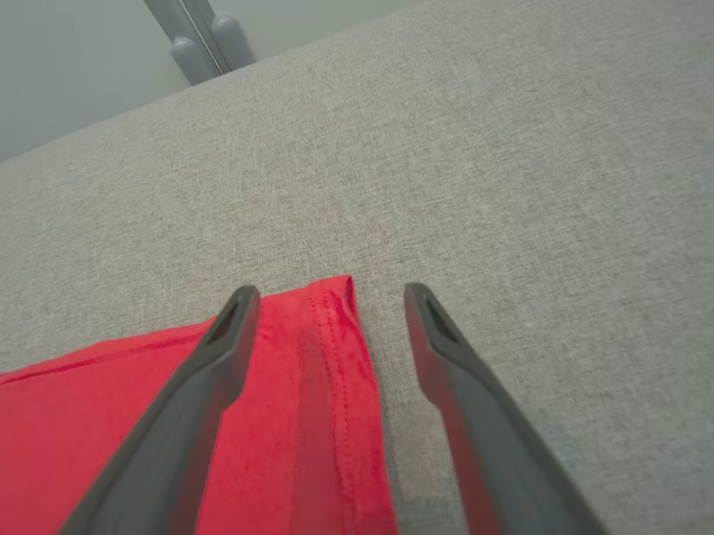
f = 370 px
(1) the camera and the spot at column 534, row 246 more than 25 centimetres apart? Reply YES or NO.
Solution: NO
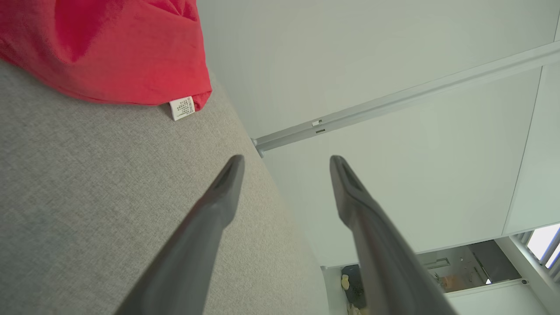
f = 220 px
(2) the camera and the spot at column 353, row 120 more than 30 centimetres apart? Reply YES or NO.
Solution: YES
